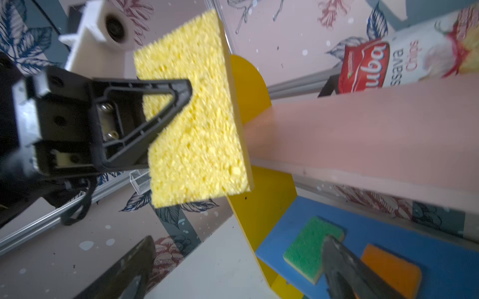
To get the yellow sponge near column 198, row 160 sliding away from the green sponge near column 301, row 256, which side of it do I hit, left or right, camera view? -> Right.
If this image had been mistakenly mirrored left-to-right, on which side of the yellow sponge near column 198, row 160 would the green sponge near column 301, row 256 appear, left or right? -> Left.
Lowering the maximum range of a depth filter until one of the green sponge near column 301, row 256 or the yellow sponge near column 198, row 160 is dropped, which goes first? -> The green sponge.
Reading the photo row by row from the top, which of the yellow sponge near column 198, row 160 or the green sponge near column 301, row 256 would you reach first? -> The yellow sponge.
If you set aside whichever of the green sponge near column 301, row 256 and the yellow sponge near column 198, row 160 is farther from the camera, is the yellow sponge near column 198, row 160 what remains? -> Yes.
